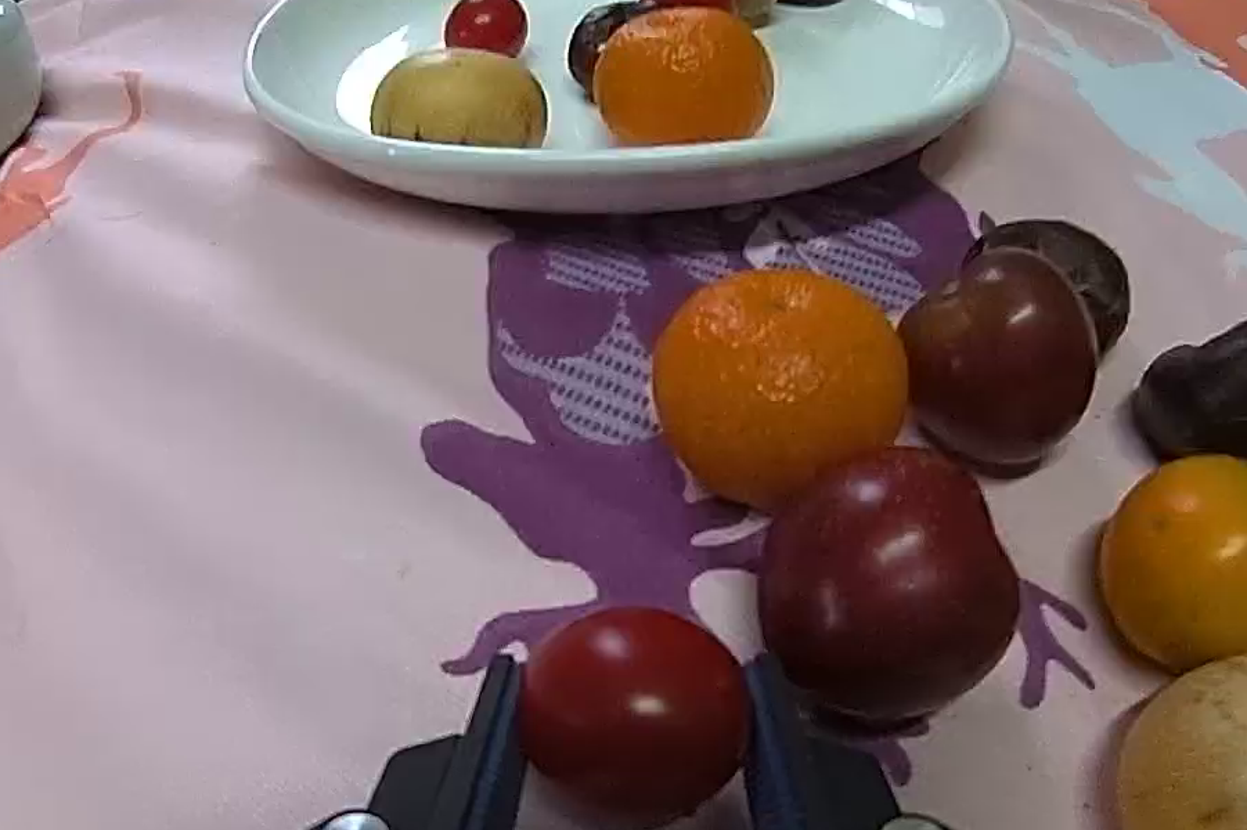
Q1. Toward which side of the frame must the dark plum be moved to get to the red tomato at column 634, row 735? Say left or right.
A1. left

Q2. Considering only the image's vertical axis, to reach the dark plum, which way does the red tomato at column 634, row 735 need to move?
A2. up

Q3. Does the dark plum exceed the width that fits between gripper fingers opened to 7 centimetres?
A3. no

Q4. Is the red tomato at column 634, row 735 less than 7 centimetres in width?
A4. yes

